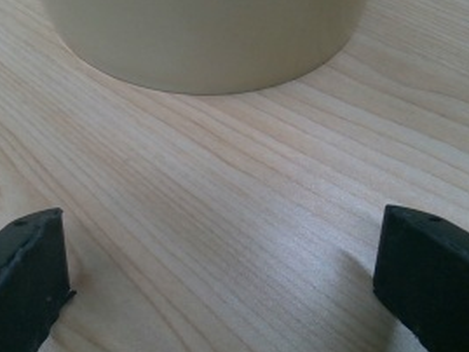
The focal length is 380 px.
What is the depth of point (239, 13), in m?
0.11
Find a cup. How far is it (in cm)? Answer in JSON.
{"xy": [180, 40], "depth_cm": 11.5}
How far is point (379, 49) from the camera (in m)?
0.14
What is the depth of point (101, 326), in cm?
9.6
